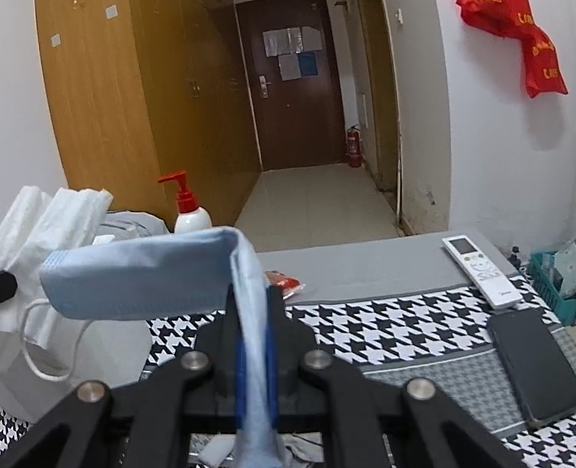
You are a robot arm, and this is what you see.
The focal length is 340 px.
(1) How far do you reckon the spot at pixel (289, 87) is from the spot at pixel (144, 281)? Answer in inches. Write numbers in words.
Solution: One hundred fifty inches
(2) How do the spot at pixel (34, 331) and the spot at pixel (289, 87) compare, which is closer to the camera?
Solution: The spot at pixel (34, 331)
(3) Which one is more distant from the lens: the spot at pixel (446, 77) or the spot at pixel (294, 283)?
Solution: The spot at pixel (446, 77)
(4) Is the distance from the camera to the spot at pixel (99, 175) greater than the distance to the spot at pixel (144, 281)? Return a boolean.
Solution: True
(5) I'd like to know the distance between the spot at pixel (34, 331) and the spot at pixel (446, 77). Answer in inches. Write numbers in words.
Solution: Fifty-four inches
